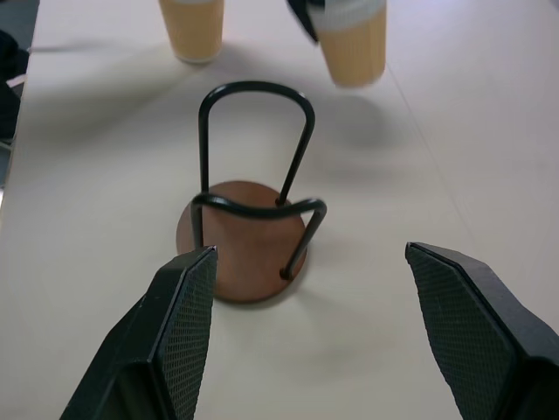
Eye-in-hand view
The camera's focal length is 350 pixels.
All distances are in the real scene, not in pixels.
1. From the spot at pixel [176, 397], how far is the spot at pixel [25, 118]? Answer in a sentence.
The spot at pixel [176, 397] and the spot at pixel [25, 118] are 0.322 metres apart.
2. From the spot at pixel [253, 290], how far is the spot at pixel [162, 100]? Answer in a sentence.
The spot at pixel [253, 290] and the spot at pixel [162, 100] are 0.205 metres apart.
3. From the spot at pixel [468, 242], how far is the spot at pixel [487, 296]? Answer in a sentence.
The spot at pixel [468, 242] and the spot at pixel [487, 296] are 0.298 metres apart.
